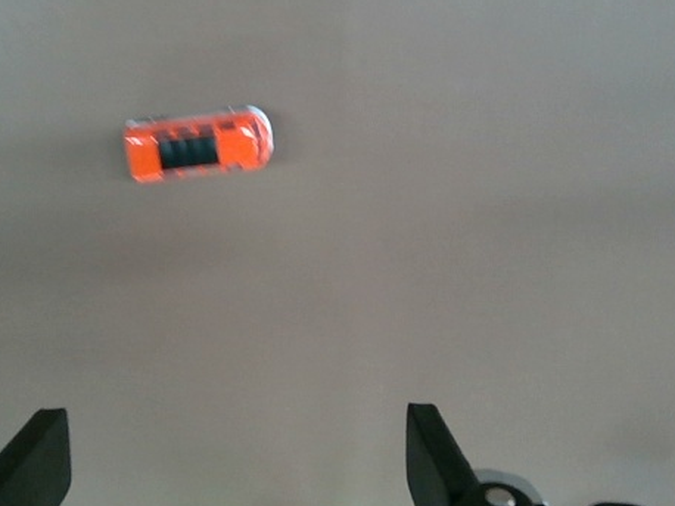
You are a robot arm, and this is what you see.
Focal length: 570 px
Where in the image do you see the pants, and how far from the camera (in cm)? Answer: no pants in this image
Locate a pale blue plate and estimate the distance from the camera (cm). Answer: no pale blue plate in view
